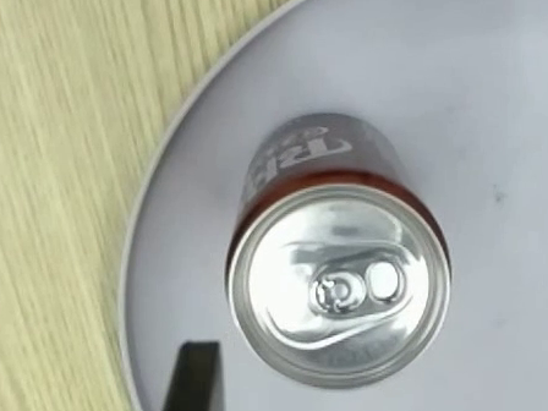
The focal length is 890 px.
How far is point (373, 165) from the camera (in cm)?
23.2
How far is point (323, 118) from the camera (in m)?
0.295
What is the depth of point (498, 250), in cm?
32.6
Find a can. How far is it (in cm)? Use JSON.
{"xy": [339, 256], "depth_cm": 21.7}
